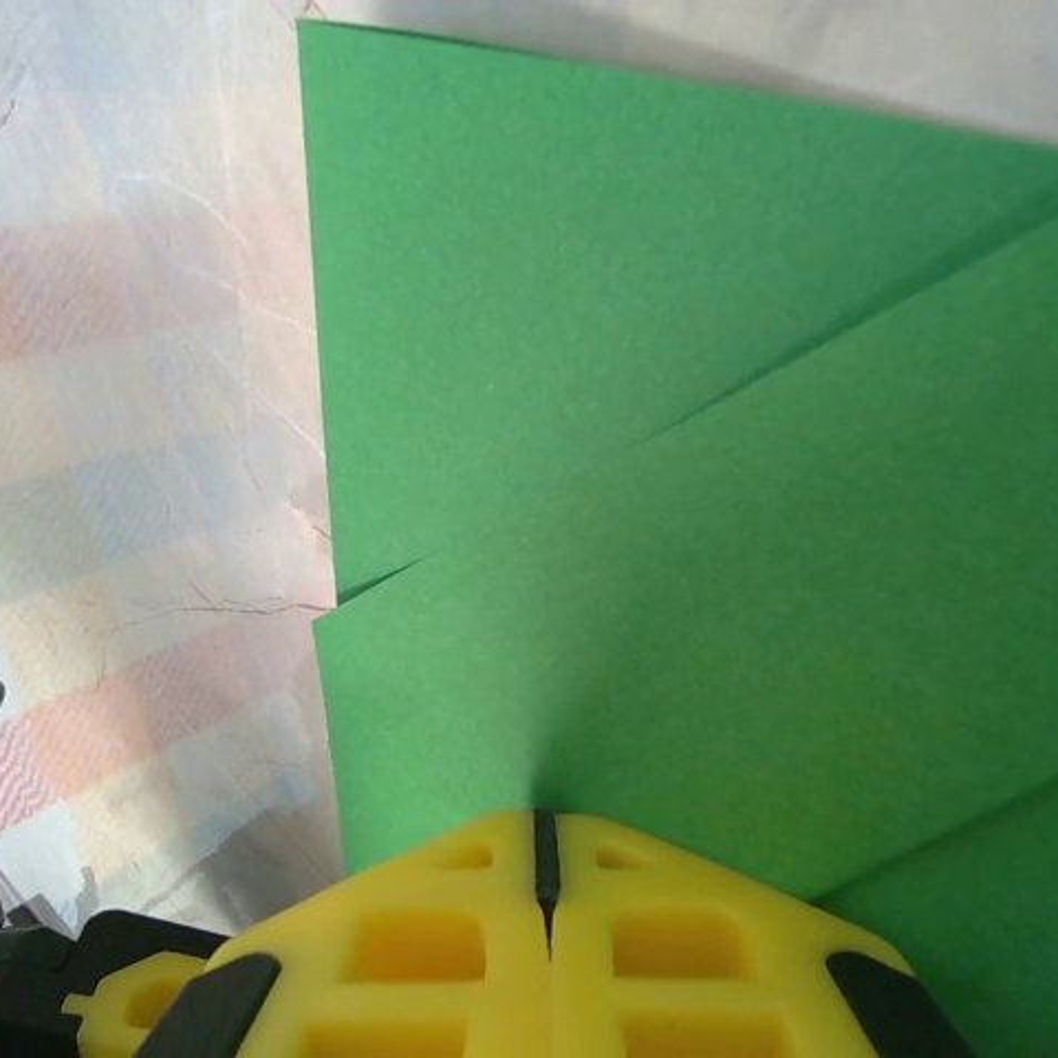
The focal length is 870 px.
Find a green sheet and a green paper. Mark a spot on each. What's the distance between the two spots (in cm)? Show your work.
Green sheet: pixel (565, 252), depth ≈ 6.6 cm
Green paper: pixel (942, 563), depth ≈ 5.4 cm
Offset in the image plane ≈ 3.3 cm
Depth offset = 6.6 - 5.4 = 1.2 cm
Straight-line distance = √(offset in the image plane² + depth offset²) = √(3.3² + 1.2²) = 3.5 cm
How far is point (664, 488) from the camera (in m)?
0.067
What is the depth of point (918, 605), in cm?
5.6
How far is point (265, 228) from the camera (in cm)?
9.3
